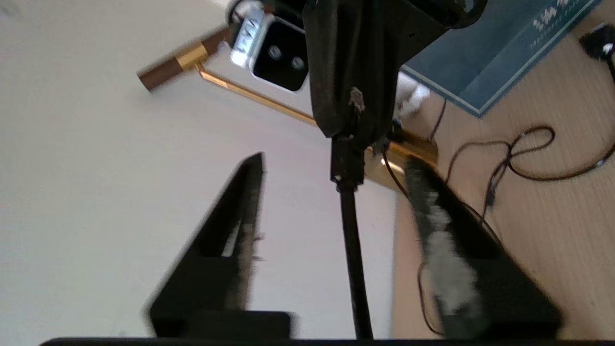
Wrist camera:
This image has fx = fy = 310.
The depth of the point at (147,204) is 46.8 centimeters.
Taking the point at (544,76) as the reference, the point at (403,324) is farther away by 6.9 centimeters.
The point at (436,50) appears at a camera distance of 44.4 centimeters.
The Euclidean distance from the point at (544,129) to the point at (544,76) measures 8.8 centimeters.
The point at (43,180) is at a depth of 42.9 centimeters.
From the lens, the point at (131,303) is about 40.6 centimeters away.
